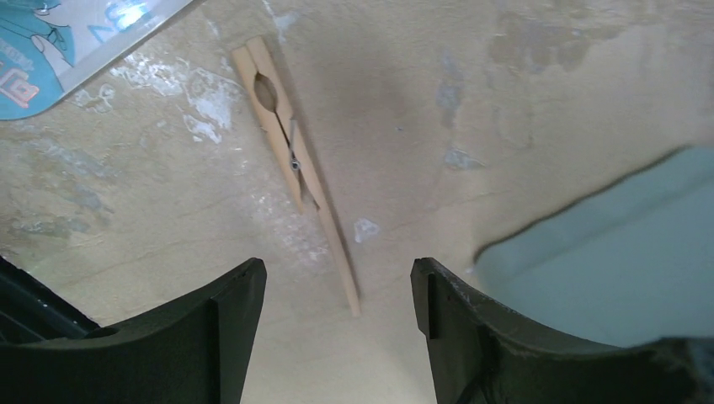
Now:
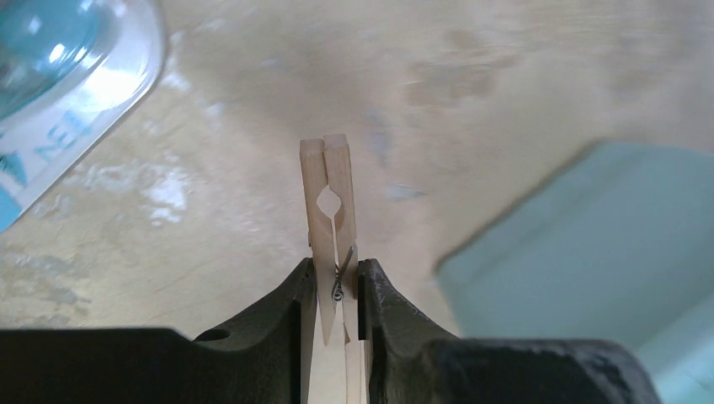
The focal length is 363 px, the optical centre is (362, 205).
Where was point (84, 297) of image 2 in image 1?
[108, 205]
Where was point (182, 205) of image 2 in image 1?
[227, 124]
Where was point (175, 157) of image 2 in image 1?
[229, 68]
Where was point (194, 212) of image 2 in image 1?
[237, 135]
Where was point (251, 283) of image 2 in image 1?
[280, 228]
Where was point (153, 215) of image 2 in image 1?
[196, 129]
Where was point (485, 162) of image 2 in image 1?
[555, 144]
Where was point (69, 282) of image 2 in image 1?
[96, 185]
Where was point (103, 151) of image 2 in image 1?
[157, 45]
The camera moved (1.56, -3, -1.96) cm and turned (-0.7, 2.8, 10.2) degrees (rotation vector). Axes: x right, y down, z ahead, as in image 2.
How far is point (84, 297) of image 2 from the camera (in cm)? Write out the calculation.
Match in image 1: (108, 205)
Lens distortion: small
Without the rotation = (108, 205) rotated by (0.7, -2.8, -10.2) degrees = (85, 249)
Shift in y = 249 − 297 = -48 px
Pixels from centre = 249 − 205 = 44 px
Depth = (focal length × move down − pixels from centre × move ahead) / shift = (363 × (-3) − 44 × (-1.96)) / (-48) = (-1089 − (-86.24)) / (-48) = -1002.76 / (-48) = 20.9 cm
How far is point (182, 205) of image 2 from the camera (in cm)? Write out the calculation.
Match in image 1: (227, 124)
Lens distortion: small
Without the rotation = (227, 124) rotated by (0.7, -2.8, -10.2) degrees = (193, 145)
Shift in y = 145 − 205 = -60 px
Pixels from centre = 145 − 205 = -60 px
Depth = (focal length × move down − pixels from centre × move ahead) / shift = (363 × (-3) − (-60) × (-1.96)) / (-60) = (-1089 − 117.6) / (-60) = -1206.6 / (-60) = 20.1 cm
